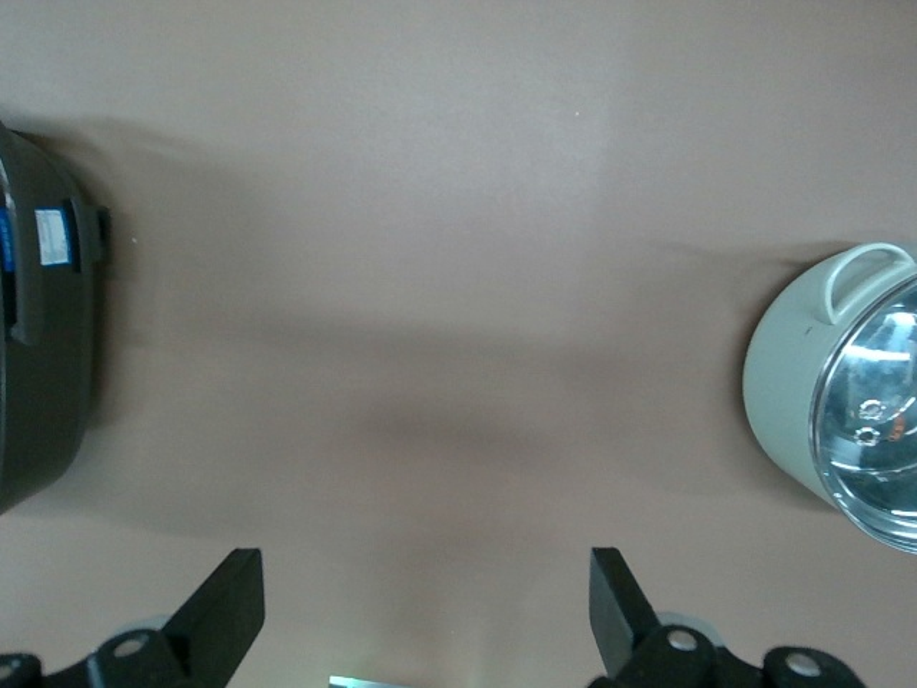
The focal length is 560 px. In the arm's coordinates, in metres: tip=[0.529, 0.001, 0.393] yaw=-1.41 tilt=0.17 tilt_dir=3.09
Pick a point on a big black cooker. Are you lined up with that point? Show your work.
Big black cooker: at (43, 373)
Spot straight below the gripper: (467, 310)
Offset right in the picture: about -0.349 m
Offset up in the picture: about -0.027 m
Picture right, in the arm's axes = (cos(yaw), sin(yaw)) = (cos(-1.41), sin(-1.41)) = (0.160, -0.987)
Picture up, in the arm's axes = (-sin(yaw), cos(yaw)) = (0.987, 0.160)
Move = offset right * picture right + offset up * picture up = -0.349 * (0.160, -0.987) + (-0.027) * (0.987, 0.160) = (-0.082, 0.340) m
New position = tip + move = (0.529, 0.001) + (-0.082, 0.340) = (0.447, 0.341) m
Distance to move = sqrt((-0.082)^2 + 0.340^2) = 0.350 m
Lined up (within 0.02 m)? 0.350 >= 0.02, so no
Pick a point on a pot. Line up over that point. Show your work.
Pot: at (788, 389)
Spot straight below the gripper: (467, 310)
Offset right in the picture: about 0.271 m
Offset up in the picture: about -0.051 m
Picture right, in the arm's axes = (cos(yaw), sin(yaw)) = (cos(-1.41), sin(-1.41)) = (0.160, -0.987)
Picture up, in the arm's axes = (-sin(yaw), cos(yaw)) = (0.987, 0.160)
Move = offset right * picture right + offset up * picture up = 0.271 * (0.160, -0.987) + (-0.051) * (0.987, 0.160) = (-0.007, -0.276) m
New position = tip + move = (0.529, 0.001) + (-0.007, -0.276) = (0.522, -0.275) m
Distance to move = sqrt((-0.007)^2 + (-0.276)^2) = 0.276 m
Already lined up (within 0.02 m)? 0.276 >= 0.02, so no
